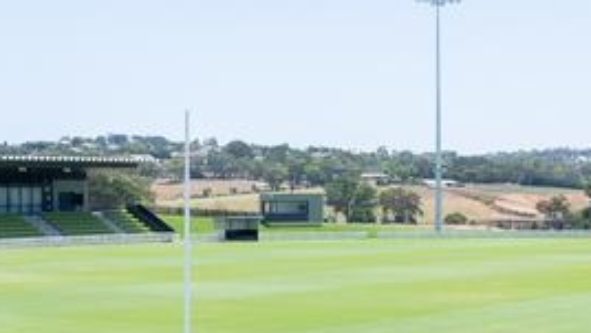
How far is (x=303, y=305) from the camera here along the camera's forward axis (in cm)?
6656

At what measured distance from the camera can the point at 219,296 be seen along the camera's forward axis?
71537 millimetres

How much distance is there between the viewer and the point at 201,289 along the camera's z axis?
75.7 meters

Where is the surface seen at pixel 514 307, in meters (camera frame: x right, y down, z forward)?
(10.32, 6.66, 64.79)

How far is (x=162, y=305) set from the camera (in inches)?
2604

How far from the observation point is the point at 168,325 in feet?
188

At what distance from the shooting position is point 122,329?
5588 centimetres

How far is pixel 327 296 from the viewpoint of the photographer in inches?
2812

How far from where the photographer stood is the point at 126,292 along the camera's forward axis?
242 ft

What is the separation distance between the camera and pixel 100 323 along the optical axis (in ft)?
192
